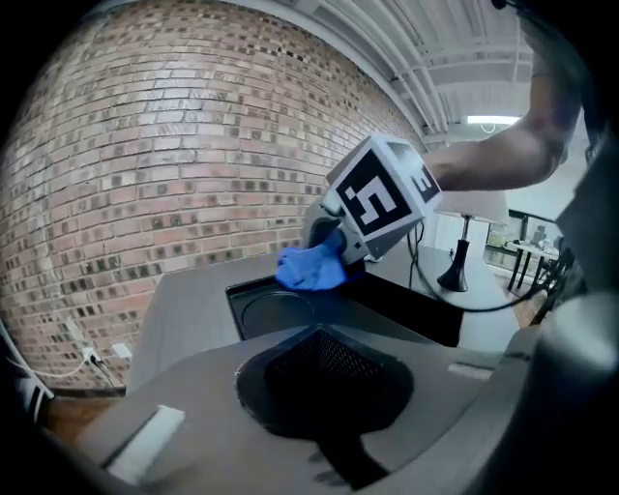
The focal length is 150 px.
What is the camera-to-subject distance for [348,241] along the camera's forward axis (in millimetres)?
176

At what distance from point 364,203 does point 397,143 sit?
5.4 cm

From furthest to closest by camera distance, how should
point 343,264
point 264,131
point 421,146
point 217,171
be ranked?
point 421,146, point 264,131, point 217,171, point 343,264

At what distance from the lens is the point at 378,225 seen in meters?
0.10

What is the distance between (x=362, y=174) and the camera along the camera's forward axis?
0.09 meters

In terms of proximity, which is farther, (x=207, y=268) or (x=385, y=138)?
(x=207, y=268)

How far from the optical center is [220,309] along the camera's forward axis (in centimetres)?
24.9

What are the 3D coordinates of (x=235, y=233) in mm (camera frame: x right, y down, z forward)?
(-349, -69, 607)

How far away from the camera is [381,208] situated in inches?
3.69

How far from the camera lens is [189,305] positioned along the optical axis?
245 millimetres

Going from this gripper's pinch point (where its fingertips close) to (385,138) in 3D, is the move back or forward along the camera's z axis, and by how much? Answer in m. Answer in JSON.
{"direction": "back", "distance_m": 0.031}

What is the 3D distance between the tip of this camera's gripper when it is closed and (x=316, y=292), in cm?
8.7

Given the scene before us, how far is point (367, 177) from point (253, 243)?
2.168 ft

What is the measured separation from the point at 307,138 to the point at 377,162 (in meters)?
0.84

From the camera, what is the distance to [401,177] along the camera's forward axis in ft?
0.25

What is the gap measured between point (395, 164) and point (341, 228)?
0.343 ft

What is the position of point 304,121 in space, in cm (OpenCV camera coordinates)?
(-5.2, -71.7, 66.3)

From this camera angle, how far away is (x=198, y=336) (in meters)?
0.18

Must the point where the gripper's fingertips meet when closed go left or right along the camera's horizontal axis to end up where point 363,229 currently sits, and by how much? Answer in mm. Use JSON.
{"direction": "right", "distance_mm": 33}

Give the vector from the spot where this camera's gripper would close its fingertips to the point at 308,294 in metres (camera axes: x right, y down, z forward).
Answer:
(-0.015, 0.009, 0.084)

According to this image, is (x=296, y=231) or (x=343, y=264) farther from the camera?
(x=296, y=231)

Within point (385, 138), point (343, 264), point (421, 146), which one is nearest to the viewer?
point (385, 138)

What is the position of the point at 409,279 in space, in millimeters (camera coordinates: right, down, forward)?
(281, 91, 378)

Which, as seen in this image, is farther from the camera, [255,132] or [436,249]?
[436,249]

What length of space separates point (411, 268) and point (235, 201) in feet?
2.45

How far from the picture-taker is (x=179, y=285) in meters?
0.31

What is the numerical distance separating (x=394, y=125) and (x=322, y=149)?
51.72 inches
